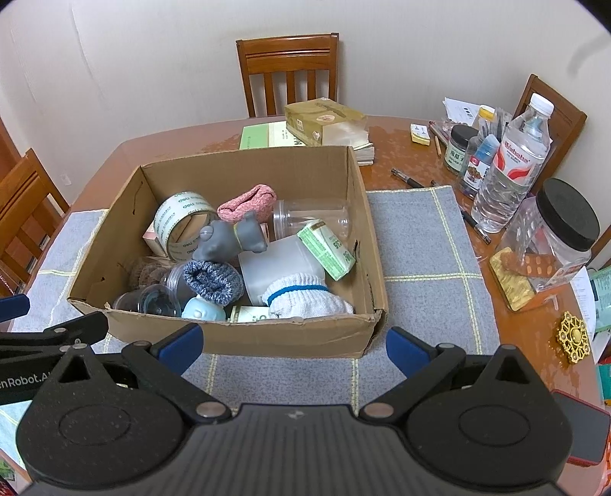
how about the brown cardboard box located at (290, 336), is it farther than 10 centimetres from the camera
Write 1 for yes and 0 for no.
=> 1
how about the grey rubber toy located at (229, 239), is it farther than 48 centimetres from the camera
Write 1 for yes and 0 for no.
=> 0
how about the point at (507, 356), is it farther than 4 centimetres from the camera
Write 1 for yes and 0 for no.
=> 1
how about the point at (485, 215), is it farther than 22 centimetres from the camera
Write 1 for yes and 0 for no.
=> 1
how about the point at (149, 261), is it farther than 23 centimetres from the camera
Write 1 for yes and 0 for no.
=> 1
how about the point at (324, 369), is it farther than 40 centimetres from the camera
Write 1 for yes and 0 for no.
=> 0
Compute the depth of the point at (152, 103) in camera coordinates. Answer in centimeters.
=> 107.2
